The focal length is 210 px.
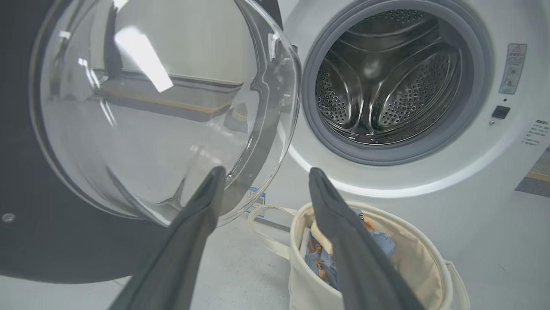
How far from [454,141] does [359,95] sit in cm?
22.3

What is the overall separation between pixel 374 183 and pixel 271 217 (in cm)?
34.6

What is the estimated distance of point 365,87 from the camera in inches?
20.23

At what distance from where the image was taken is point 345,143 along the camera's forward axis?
0.547m

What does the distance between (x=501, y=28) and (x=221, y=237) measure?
807mm

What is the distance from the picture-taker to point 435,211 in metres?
0.491

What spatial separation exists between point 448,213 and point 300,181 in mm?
361

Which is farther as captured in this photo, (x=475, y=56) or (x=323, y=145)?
(x=323, y=145)

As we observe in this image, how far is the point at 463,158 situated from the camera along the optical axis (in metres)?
0.432

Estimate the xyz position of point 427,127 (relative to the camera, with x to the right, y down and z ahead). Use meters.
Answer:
(0.345, -0.050, 0.467)

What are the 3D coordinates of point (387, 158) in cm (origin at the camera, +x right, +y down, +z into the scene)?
(26.7, 2.2, 49.4)

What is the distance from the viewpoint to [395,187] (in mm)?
519

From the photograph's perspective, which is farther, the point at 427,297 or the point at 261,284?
the point at 261,284

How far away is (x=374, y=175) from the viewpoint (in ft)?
1.731

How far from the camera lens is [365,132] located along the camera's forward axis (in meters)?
0.548

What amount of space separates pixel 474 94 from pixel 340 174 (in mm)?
315

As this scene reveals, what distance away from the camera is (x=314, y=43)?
0.424 m

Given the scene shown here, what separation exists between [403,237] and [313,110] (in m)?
0.375

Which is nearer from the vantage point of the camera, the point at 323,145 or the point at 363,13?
the point at 363,13

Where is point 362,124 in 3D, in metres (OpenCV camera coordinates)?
(0.228, -0.064, 0.545)

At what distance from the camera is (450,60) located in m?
0.396
